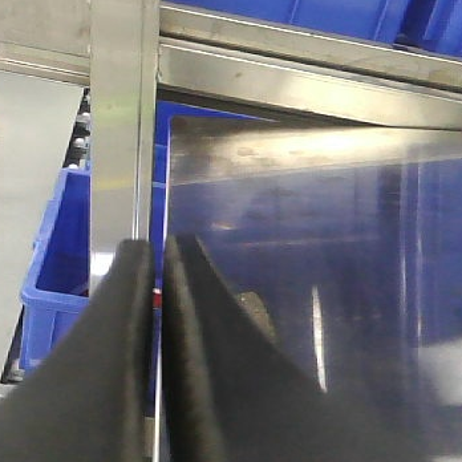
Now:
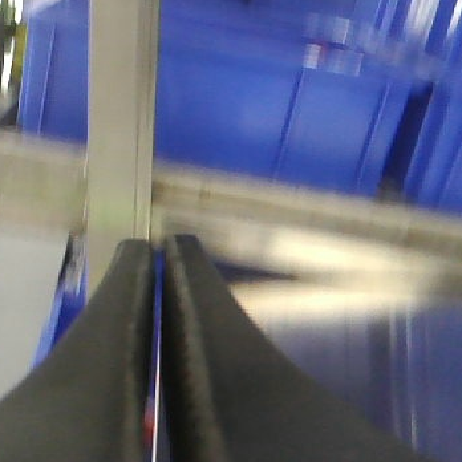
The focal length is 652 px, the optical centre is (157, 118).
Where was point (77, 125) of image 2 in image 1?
out of view
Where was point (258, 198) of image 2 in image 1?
[272, 37]
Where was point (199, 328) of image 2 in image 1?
on the gripper
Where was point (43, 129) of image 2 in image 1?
out of view
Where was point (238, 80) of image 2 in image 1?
out of view
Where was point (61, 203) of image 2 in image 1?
[64, 41]
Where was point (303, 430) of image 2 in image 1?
on the gripper
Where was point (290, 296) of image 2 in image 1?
[303, 131]
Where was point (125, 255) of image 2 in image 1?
on the gripper
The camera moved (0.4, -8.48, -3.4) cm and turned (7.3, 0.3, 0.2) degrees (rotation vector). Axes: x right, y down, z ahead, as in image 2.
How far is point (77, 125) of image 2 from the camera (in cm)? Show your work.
Same point in image 1: out of view, so can't triangulate
Depth by eye ≈ 74.6 cm
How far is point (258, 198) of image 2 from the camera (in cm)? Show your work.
Same point in image 1: (272, 37)
Lens distortion: small
Corrected for the turn = (272, 37) rotated by (-7.3, -0.3, -0.2) degrees = (267, 120)
Shift in y = 120 - 198 = -78 px
Pixels from centre = 120 - 118 = 2 px
Depth = (focal length * move down - pixels from centre * move ahead) / shift = (652 * (-8.48) - 2 * (-3.4)) / (-78) = (-5528.96 - (-6.8)) / (-78) = -5522.16 / (-78) = 70.8 cm
